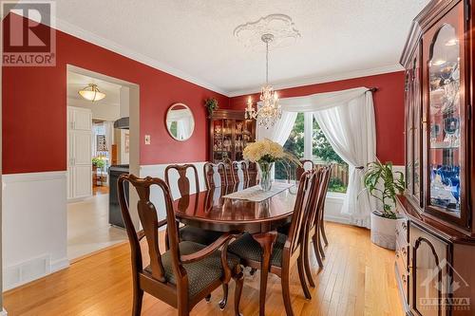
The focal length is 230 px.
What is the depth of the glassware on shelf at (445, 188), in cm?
144.4
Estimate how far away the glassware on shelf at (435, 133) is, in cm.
158.3
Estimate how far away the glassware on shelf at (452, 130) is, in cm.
139.4
